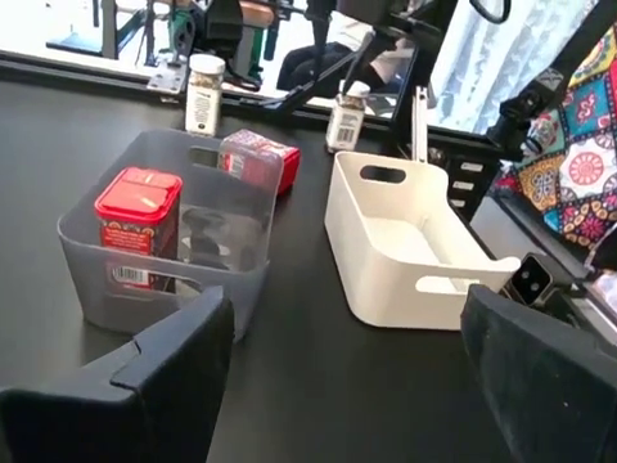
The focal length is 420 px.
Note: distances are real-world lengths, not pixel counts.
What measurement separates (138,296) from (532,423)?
25.9cm

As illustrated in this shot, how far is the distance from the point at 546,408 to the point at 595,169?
2614mm

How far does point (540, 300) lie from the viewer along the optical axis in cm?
41.7

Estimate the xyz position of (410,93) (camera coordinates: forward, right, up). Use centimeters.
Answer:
(74.1, 18.1, 24.5)

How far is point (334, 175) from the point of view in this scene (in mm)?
455

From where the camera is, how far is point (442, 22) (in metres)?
0.678

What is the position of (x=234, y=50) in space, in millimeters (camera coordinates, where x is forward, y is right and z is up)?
(666, -118, 288)

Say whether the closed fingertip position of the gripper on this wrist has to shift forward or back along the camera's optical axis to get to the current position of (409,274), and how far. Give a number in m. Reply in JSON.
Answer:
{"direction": "forward", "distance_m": 0.211}

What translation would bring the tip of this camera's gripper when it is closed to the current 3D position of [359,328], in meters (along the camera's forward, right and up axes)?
(0.253, 0.034, -0.064)

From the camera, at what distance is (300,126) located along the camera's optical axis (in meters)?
0.736

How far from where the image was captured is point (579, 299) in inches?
84.96

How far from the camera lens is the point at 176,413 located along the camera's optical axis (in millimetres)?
69

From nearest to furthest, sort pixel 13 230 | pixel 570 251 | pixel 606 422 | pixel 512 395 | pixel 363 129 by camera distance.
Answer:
1. pixel 606 422
2. pixel 512 395
3. pixel 13 230
4. pixel 363 129
5. pixel 570 251

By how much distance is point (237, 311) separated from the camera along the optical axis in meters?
0.296

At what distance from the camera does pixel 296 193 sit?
0.535 m

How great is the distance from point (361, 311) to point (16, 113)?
20.11 inches

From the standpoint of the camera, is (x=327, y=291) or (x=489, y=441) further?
(x=327, y=291)

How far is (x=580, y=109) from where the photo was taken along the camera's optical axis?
2.310 m

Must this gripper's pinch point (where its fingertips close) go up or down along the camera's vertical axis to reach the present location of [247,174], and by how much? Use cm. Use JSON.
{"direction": "up", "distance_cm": 7.9}

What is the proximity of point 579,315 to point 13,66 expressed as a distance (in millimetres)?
2310

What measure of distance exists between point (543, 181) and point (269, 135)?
2.368 m

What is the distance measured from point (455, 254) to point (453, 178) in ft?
1.464

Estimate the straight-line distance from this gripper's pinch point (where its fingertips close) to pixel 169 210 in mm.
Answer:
223

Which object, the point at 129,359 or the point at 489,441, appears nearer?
the point at 129,359

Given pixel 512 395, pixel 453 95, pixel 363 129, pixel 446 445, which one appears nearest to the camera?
pixel 512 395

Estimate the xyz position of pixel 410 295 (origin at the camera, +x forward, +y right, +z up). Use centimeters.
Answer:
(33.8, 8.3, -5.2)

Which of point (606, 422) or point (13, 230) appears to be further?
point (13, 230)
